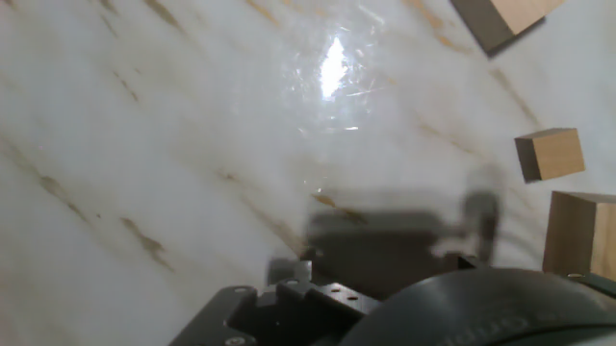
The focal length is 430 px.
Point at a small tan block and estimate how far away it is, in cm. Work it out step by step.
Pixel: (551, 155)
Edge pixels: (545, 131), (556, 177)
Apparent size = √((556 - 545)² + (177 - 131)²) = 47 px
Actual size ≈ 3.1 cm
Distance = focal length × actual size / apparent size = 430 × 3.1 / 47 = 28.4 cm
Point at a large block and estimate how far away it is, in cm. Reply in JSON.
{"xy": [497, 18], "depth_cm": 27.2}
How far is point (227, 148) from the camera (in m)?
0.327
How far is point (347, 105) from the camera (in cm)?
32.1
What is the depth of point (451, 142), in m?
0.321
